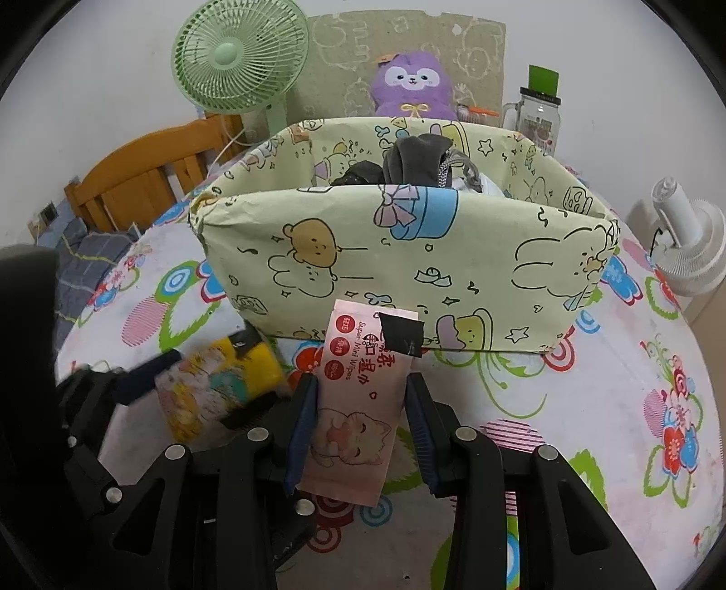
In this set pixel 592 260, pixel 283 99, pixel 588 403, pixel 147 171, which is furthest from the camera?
pixel 147 171

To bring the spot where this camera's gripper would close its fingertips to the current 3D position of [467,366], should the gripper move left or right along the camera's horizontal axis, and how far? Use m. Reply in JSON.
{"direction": "right", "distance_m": 0.060}

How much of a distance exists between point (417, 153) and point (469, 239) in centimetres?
6.3

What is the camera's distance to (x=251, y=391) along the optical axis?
4.99 inches

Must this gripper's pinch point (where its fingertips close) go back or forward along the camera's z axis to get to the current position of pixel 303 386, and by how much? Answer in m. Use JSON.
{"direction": "back", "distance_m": 0.024}

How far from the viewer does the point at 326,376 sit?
4.62 inches

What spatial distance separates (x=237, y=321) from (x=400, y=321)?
0.121 m

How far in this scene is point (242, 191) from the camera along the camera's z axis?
133mm

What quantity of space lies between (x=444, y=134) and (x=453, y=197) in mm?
147

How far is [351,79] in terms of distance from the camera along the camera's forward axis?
0.408m

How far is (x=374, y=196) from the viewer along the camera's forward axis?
8.7 centimetres

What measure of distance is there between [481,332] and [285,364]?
0.112 m

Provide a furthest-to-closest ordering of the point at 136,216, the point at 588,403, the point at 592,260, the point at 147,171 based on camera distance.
the point at 136,216 → the point at 147,171 → the point at 588,403 → the point at 592,260

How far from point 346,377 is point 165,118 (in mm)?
802

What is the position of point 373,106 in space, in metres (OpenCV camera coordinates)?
(0.025, -0.408, 0.449)

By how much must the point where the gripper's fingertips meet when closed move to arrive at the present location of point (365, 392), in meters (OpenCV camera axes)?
(0.001, -0.002, -0.015)

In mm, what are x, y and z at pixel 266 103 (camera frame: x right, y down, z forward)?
(-140, -308, 312)

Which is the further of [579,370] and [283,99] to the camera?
[283,99]

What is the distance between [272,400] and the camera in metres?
0.138

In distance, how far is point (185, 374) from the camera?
0.417 feet

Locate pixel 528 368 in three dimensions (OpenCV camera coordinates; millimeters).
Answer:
(101, 34, 145)

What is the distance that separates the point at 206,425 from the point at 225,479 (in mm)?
72

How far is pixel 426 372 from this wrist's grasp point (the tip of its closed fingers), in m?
0.041

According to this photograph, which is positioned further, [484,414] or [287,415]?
[484,414]

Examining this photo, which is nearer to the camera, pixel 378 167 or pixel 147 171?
pixel 378 167

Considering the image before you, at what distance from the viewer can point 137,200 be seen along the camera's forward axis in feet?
2.056

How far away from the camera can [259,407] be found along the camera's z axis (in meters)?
0.134
